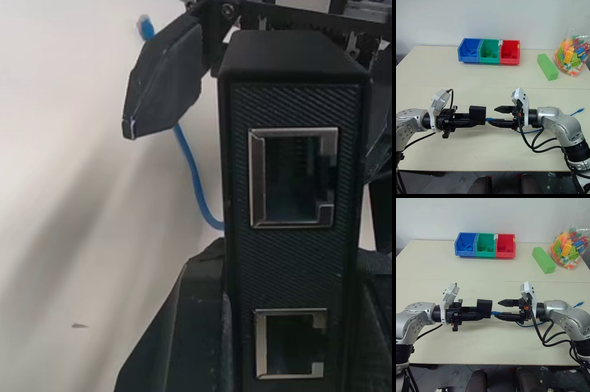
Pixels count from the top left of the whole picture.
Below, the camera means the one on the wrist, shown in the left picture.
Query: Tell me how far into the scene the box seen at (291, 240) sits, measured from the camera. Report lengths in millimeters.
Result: Roughly 75 millimeters.
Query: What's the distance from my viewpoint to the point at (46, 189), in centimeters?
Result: Roughly 27.7 centimeters.
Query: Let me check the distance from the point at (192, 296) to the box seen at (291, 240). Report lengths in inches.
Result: Roughly 0.7 inches.
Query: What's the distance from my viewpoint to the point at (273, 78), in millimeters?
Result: Roughly 71 millimeters.
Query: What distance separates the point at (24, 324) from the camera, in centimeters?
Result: Roughly 21.0 centimeters.
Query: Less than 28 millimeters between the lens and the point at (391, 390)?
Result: No.
